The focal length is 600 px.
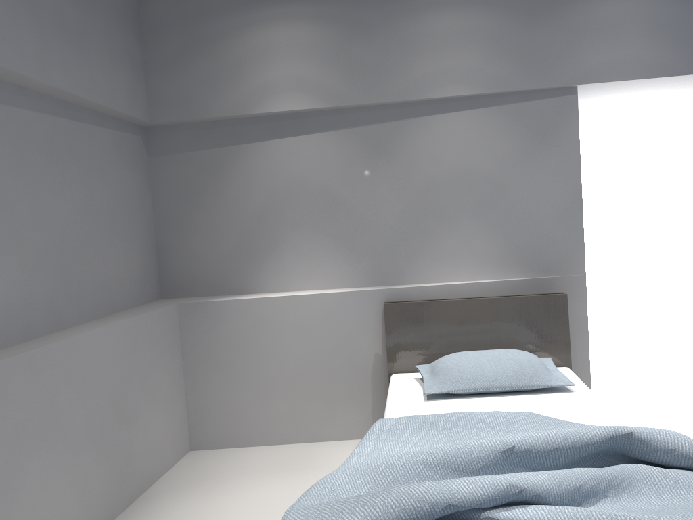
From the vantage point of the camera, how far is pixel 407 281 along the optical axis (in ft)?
12.1

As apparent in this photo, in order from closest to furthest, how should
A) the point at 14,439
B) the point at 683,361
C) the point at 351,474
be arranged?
the point at 351,474 → the point at 14,439 → the point at 683,361

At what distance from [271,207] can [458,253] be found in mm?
1185

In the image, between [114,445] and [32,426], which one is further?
[114,445]

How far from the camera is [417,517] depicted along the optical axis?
1.56 metres

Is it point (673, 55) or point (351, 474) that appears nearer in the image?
point (351, 474)

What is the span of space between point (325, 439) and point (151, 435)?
1.02m

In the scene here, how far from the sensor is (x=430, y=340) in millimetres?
3456

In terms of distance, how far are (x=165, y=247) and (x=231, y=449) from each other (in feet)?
4.36

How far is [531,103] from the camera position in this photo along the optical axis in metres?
3.52

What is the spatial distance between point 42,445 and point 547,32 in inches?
130

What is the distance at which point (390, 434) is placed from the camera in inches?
91.9

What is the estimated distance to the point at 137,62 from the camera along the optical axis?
3.56 m

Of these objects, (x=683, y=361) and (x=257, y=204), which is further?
(x=683, y=361)

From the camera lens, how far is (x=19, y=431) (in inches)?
88.2

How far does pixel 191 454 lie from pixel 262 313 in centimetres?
94

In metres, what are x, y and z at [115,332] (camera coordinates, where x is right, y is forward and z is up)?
(-1.12, 2.91, -0.35)

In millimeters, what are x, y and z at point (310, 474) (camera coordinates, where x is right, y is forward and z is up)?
(-191, 3164, -1129)

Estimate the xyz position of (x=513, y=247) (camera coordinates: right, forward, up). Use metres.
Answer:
(1.00, 3.59, 0.07)

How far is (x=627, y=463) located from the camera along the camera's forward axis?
6.39ft

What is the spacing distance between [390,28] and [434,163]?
32.6 inches

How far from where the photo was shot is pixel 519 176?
11.7 ft

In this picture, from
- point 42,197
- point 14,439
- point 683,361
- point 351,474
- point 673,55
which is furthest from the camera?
point 683,361
